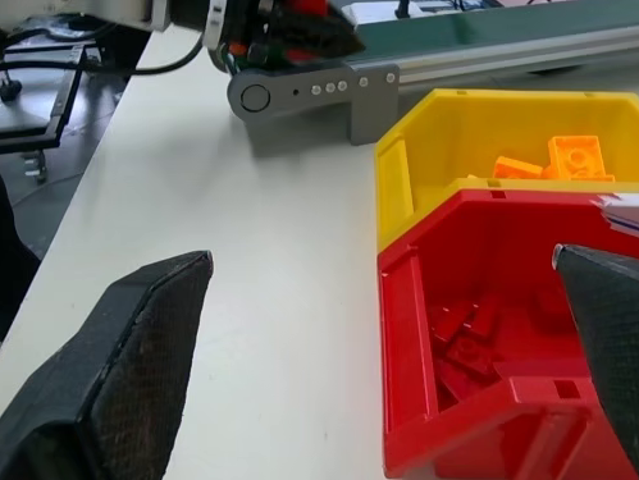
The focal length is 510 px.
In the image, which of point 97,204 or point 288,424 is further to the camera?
point 97,204

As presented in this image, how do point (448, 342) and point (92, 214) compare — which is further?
point (92, 214)

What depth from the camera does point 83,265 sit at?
0.320 metres

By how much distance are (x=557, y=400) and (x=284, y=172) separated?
0.274 meters

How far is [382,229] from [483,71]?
0.227 metres

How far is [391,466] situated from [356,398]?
5.6cm

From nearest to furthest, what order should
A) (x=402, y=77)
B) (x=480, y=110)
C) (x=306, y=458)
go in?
(x=306, y=458) → (x=480, y=110) → (x=402, y=77)

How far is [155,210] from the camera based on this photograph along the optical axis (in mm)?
359

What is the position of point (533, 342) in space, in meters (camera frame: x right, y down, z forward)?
(0.108, 0.052, 0.254)

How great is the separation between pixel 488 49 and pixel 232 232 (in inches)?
10.38

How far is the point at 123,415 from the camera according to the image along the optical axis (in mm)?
66

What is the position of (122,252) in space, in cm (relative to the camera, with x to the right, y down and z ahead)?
(-12.7, 0.8, 32.8)

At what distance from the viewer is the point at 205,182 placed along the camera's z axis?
0.383m

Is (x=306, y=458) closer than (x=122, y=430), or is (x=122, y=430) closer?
(x=122, y=430)

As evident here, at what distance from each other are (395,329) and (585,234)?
10.4 centimetres

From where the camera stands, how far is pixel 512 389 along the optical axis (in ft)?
0.515

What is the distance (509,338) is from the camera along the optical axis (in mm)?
255

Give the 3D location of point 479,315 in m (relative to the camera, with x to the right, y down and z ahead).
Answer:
(0.081, 0.038, 0.254)

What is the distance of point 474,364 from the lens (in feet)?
0.772

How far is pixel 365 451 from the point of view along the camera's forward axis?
0.222m

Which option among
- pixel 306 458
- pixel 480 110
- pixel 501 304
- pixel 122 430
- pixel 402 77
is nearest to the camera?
pixel 122 430

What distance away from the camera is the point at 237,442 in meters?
0.229
